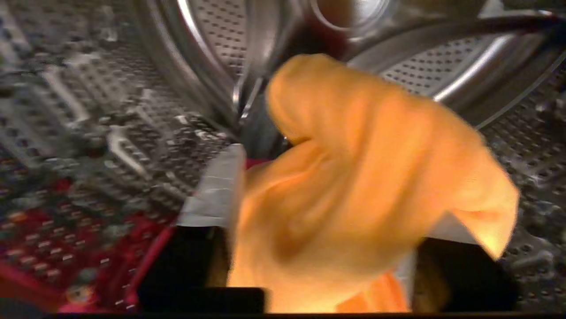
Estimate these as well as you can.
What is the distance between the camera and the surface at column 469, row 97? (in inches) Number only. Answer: 15
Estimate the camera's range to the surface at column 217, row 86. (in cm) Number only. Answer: 46
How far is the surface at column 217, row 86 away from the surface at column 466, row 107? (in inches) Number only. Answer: 15
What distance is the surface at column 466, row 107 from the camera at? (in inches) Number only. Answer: 16
